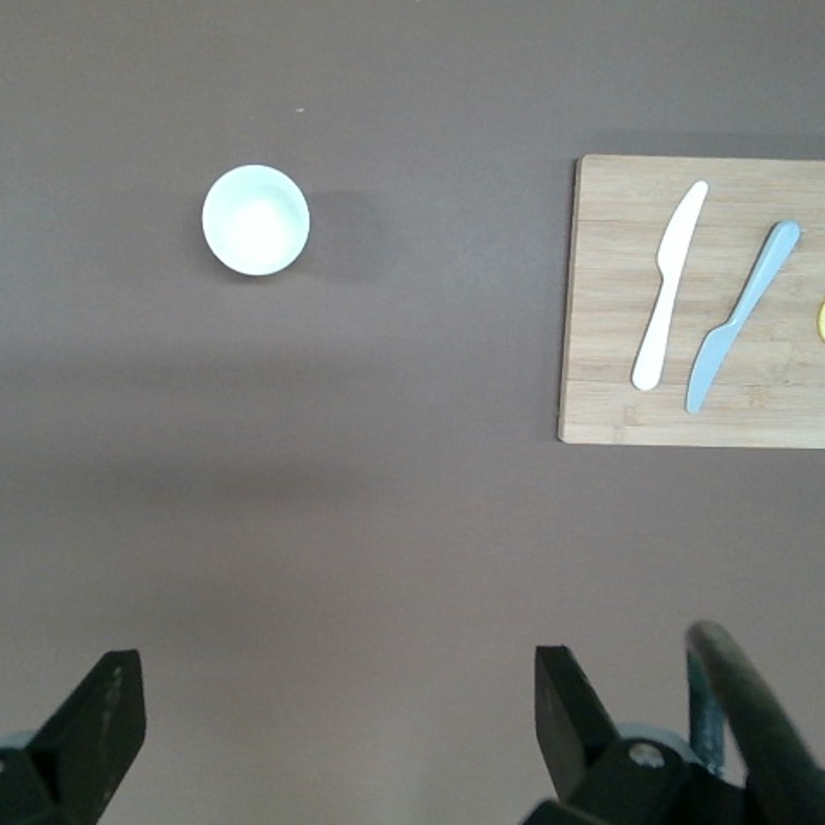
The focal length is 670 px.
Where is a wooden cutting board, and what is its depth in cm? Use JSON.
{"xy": [784, 391], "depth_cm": 56.8}
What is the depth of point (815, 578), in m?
0.61
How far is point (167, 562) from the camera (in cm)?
60.1
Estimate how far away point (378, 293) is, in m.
0.56
